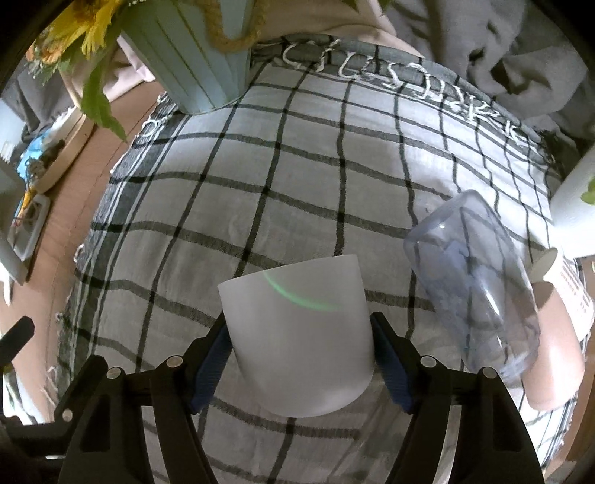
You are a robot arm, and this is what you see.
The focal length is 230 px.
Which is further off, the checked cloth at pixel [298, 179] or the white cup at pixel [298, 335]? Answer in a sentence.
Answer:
That would be the checked cloth.
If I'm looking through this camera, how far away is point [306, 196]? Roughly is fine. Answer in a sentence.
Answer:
It's roughly 17 centimeters from the lens.
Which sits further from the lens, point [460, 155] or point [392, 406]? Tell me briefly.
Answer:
Probably point [460, 155].
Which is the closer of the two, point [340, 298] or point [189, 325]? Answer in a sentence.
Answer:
I'd say point [340, 298].
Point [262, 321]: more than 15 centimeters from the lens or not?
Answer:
no
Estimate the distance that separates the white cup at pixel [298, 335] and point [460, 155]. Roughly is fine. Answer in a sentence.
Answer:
It's about 26 centimeters.
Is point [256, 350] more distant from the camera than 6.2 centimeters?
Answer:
yes
